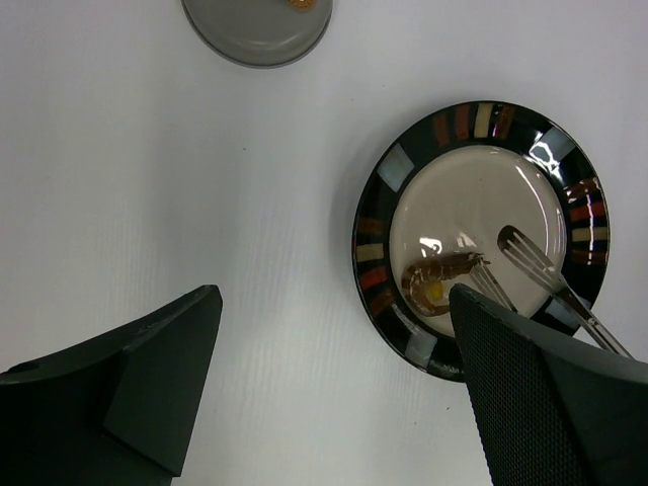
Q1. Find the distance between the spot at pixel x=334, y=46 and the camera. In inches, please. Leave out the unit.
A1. 11.8

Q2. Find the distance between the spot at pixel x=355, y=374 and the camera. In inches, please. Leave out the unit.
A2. 12.8

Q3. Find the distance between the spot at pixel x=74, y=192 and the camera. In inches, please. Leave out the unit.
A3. 10.9

